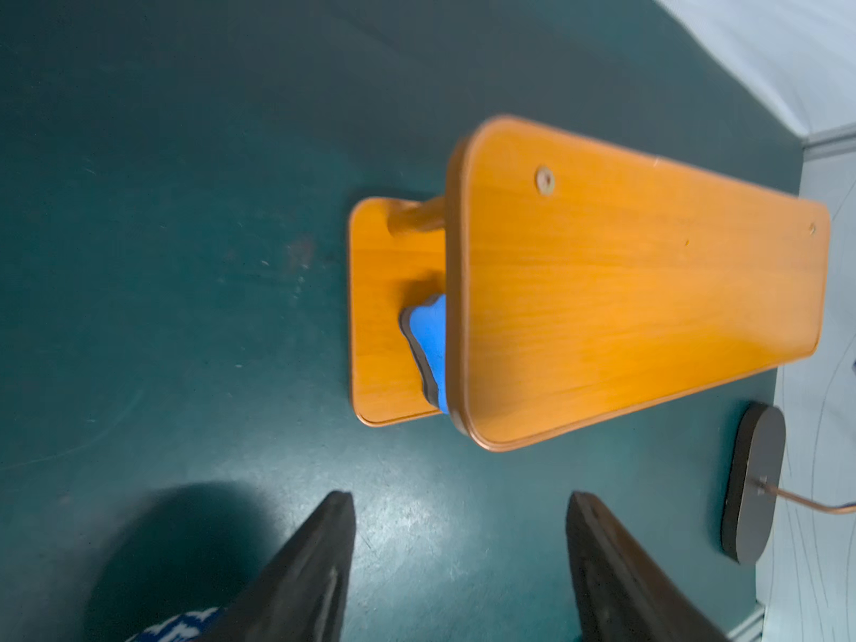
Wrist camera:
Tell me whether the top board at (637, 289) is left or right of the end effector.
Right

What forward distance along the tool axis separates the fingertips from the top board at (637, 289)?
7.0 centimetres

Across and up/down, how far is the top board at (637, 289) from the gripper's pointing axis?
Right by 7.0 centimetres; up by 3.0 centimetres

